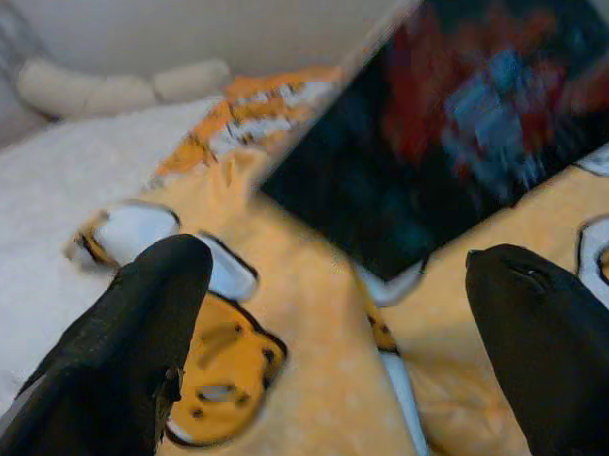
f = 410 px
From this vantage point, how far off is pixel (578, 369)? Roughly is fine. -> approximately 64 mm
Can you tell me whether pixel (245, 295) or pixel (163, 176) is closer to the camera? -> pixel (245, 295)
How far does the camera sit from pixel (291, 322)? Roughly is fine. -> approximately 367 mm
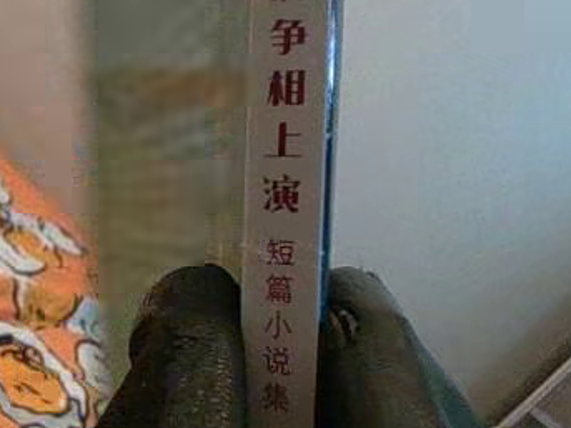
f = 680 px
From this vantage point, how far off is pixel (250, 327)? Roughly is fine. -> approximately 72 mm
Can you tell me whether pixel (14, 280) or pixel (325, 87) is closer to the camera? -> pixel (325, 87)
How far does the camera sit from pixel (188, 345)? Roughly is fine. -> approximately 66 mm
